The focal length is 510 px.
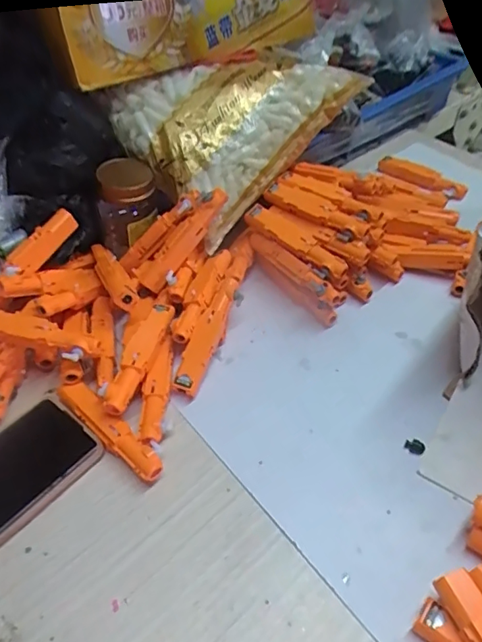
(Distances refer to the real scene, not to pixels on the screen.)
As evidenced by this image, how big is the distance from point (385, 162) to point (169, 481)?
1.736 feet

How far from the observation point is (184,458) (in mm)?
409

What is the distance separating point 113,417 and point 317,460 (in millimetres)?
167

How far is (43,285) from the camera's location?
0.46m

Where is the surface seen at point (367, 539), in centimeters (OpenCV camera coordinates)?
(9.1, 15.7, 36.6)

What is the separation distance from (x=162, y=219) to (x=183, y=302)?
0.09 metres

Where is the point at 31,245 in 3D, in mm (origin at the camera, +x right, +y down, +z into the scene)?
(-198, -72, 482)

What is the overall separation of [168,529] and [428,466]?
207mm

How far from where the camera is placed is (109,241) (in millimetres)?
546

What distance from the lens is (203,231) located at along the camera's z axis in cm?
51.8

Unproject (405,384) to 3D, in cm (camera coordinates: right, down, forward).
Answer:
(14.7, 5.7, 45.6)

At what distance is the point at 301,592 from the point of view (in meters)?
0.34

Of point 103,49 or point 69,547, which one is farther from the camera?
point 103,49

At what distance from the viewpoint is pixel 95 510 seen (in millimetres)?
377

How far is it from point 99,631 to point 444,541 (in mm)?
244

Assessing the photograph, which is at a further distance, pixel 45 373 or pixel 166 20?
pixel 166 20

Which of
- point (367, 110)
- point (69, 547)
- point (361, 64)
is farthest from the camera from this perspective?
point (361, 64)

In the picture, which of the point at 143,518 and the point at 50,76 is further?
the point at 50,76

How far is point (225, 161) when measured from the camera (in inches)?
20.82

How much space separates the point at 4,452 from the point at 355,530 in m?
0.28

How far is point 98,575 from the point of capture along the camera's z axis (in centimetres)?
34.8

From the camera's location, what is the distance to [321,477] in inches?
15.75

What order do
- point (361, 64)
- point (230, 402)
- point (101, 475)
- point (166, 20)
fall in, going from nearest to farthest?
point (101, 475) < point (230, 402) < point (166, 20) < point (361, 64)
